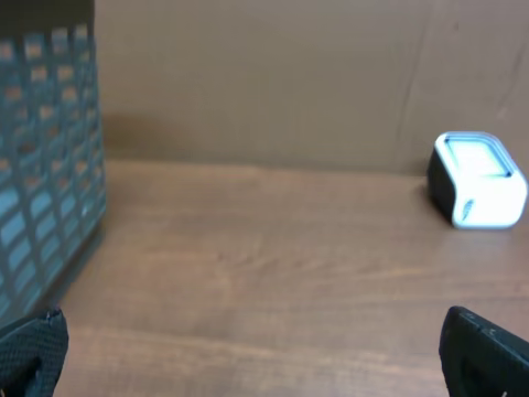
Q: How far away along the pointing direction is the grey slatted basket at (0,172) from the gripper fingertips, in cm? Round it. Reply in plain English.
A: The grey slatted basket: 15 centimetres.
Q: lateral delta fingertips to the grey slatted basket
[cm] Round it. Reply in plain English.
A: Looks like 17 centimetres left.
